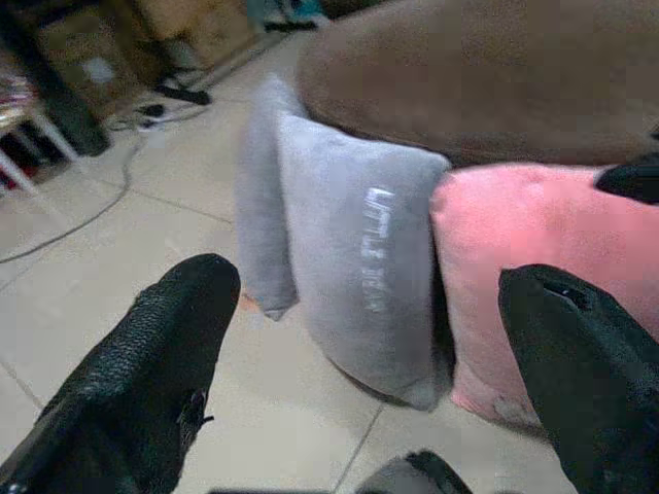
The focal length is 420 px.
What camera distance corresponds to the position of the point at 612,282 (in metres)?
0.34

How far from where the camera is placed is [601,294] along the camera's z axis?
79 mm

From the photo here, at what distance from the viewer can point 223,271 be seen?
0.10 metres

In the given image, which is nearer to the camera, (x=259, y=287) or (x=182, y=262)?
(x=182, y=262)

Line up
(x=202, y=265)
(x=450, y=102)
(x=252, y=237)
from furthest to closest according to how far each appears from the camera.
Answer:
1. (x=252, y=237)
2. (x=450, y=102)
3. (x=202, y=265)

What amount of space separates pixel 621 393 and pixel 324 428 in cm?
66.3

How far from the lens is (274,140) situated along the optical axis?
598mm

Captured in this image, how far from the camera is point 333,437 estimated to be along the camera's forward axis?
0.65m

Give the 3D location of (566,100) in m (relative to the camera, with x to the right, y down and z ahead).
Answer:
(0.221, -0.138, 0.395)

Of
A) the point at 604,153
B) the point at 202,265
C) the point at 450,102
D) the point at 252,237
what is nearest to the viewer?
the point at 202,265

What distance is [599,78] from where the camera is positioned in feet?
1.28

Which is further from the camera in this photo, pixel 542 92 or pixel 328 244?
pixel 328 244

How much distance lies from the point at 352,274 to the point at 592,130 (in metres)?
0.28

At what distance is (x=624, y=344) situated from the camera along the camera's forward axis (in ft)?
0.22

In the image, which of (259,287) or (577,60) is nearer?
(577,60)

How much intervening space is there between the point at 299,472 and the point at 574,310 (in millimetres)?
657

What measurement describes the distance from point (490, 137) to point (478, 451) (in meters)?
0.43

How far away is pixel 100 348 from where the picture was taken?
0.06 meters

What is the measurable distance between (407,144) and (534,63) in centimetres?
15.3

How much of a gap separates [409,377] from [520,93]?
0.39 meters

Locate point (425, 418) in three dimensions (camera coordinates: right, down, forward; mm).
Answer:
(140, 261, 632)

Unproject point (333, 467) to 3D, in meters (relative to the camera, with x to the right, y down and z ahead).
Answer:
(0.000, 0.332, 0.624)

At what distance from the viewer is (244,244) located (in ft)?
2.51
